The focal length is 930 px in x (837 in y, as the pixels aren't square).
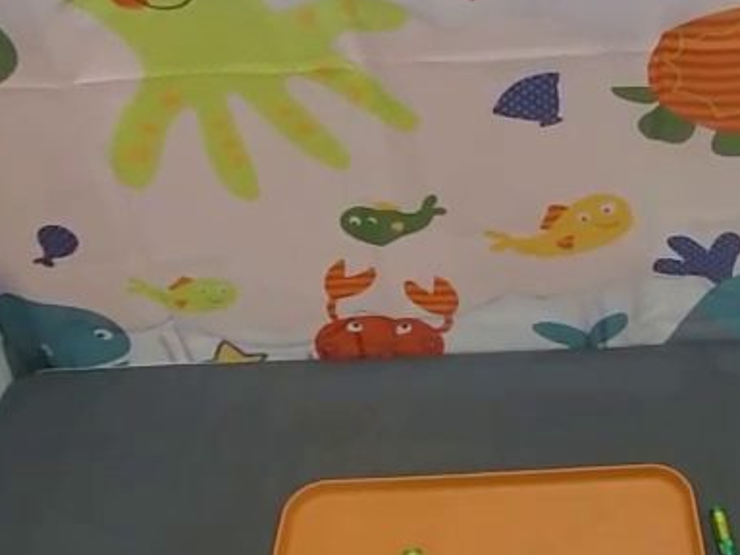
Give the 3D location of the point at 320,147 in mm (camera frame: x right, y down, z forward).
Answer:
(-35, -107, 708)

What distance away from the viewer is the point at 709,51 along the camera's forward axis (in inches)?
23.32

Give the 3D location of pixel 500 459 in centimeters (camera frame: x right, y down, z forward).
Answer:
(10.4, 15.9, 74.3)

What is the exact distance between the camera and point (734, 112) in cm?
62.6

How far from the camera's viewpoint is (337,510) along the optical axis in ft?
2.398

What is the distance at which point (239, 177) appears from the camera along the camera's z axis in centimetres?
73.3

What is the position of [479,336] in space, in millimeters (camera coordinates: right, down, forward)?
(97, 57, 828)

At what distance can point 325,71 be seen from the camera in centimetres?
65.6

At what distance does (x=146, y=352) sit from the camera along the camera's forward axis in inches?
35.46

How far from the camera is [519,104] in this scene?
642 millimetres

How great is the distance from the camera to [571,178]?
0.688 metres

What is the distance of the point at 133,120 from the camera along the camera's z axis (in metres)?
0.705
